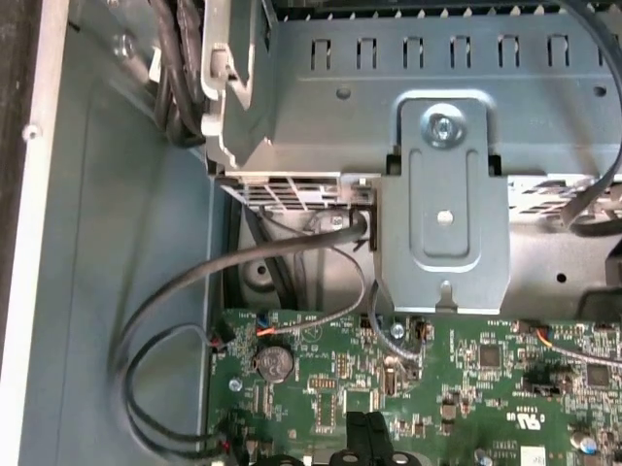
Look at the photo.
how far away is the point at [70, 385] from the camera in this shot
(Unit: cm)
approximately 11.6cm
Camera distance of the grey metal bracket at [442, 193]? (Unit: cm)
approximately 14.9cm
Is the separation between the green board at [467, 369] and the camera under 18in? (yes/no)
yes
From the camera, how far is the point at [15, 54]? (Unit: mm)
approximately 98mm
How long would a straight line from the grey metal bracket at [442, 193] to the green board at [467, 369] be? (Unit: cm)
approximately 12.2cm
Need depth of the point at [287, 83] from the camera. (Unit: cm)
approximately 16.1cm
